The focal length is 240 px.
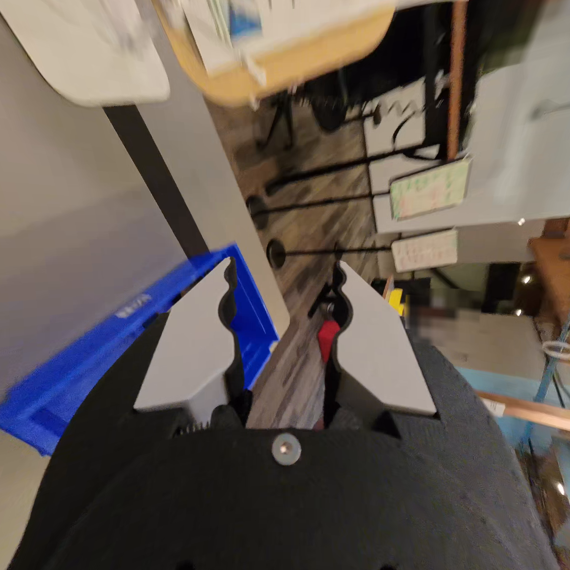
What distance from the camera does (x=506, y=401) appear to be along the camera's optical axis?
3283 mm

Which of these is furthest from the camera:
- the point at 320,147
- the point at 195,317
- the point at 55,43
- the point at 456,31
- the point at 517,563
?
the point at 320,147

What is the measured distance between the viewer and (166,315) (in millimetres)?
90

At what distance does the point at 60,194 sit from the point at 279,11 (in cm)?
29.7

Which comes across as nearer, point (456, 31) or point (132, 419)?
point (132, 419)

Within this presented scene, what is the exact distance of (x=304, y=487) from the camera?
0.044 metres

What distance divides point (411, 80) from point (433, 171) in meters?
0.915

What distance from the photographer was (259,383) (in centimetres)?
185.1

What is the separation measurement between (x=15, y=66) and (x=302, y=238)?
7.139 feet

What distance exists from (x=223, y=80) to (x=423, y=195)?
1.207m

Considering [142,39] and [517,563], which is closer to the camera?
[517,563]

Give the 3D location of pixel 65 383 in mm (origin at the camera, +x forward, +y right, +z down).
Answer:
(201, -185, 83)

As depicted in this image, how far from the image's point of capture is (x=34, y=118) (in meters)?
0.254

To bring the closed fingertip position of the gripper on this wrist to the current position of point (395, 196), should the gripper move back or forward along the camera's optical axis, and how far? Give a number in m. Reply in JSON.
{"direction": "forward", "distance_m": 1.037}

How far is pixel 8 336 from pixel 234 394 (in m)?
0.313

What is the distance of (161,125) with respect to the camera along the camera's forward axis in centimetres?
36.6

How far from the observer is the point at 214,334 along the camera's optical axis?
8.2 cm

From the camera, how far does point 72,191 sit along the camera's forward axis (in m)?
0.282

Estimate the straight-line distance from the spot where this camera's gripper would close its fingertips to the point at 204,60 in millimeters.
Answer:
221

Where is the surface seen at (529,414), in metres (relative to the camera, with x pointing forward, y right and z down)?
(3.125, 3.194, 1.693)

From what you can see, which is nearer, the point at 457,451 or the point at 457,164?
the point at 457,451

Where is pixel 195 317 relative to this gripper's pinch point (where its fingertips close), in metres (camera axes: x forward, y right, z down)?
(-0.064, -0.034, 0.027)

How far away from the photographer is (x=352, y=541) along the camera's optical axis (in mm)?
39

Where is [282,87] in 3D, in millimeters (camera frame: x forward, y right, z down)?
(257, -3, -212)

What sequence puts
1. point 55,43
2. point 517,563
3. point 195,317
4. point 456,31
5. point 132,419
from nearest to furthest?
1. point 517,563
2. point 132,419
3. point 195,317
4. point 55,43
5. point 456,31

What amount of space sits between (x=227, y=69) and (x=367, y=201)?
14.687 ft

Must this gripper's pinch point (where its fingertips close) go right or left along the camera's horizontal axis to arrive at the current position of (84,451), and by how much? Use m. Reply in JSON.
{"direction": "left", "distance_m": 0.044}
